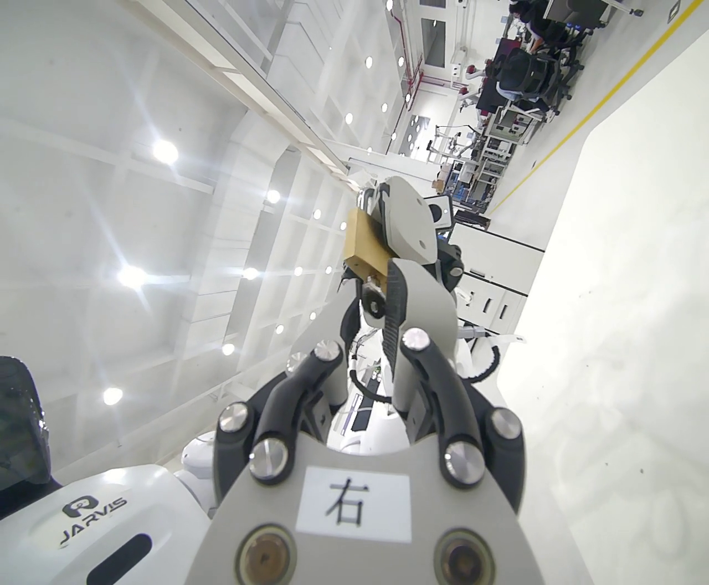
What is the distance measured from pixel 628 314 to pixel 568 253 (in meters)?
0.227

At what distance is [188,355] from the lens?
4.310 m

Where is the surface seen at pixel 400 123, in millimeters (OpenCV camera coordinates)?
(1146, -3950, 6695)

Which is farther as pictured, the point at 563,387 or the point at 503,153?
the point at 503,153

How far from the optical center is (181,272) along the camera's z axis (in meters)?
3.962

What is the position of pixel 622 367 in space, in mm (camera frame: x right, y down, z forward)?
(282, 94, 262)

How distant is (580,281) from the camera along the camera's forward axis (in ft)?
1.322

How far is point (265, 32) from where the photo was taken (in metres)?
3.587

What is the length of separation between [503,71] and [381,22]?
3198 mm

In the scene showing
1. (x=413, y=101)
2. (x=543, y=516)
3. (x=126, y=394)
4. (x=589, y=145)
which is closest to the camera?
(x=543, y=516)

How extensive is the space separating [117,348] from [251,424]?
4.751m

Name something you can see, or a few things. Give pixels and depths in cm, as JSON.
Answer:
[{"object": "brass lock", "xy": [363, 244], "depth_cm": 13.4}, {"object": "key", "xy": [374, 295], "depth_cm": 13.6}]

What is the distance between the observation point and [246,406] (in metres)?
0.072

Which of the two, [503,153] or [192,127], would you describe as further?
[503,153]

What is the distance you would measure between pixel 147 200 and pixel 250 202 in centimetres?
145.7

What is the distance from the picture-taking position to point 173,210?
3580 millimetres

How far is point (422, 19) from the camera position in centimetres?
570.5

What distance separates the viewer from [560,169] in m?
2.677
